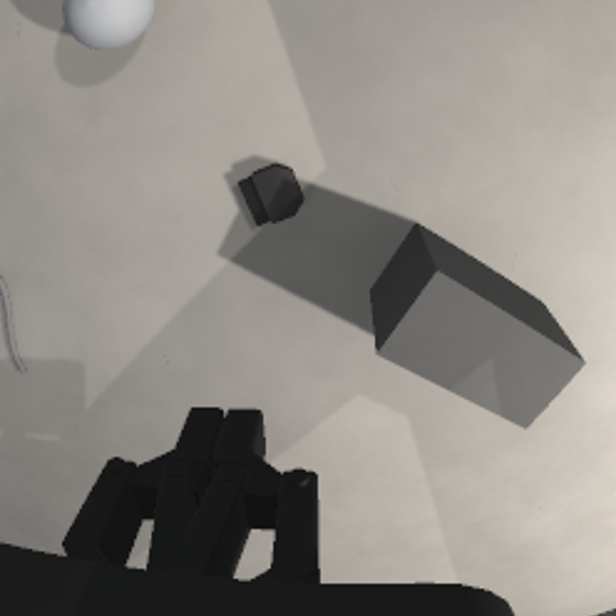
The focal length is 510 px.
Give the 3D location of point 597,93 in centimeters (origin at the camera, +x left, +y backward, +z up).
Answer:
(-13.4, -19.9, 10.2)

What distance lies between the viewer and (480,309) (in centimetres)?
19.0

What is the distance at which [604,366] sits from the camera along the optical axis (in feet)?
0.875

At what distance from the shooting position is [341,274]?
0.251 meters

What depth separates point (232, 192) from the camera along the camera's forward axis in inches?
9.26

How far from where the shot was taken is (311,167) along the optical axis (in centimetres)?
22.8

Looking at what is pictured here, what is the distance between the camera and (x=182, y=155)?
228 millimetres

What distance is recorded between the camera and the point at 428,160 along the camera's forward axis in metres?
0.222

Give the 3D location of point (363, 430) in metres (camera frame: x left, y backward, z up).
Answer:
(-0.033, -0.296, -0.073)

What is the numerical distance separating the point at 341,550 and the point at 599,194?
0.972 feet

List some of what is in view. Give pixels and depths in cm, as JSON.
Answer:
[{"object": "ball", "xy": [108, 6], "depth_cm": 16.4}, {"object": "plug", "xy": [271, 194], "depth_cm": 22.6}, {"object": "block", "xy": [470, 329], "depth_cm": 19.4}]

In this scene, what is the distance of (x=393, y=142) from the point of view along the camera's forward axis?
0.220 m
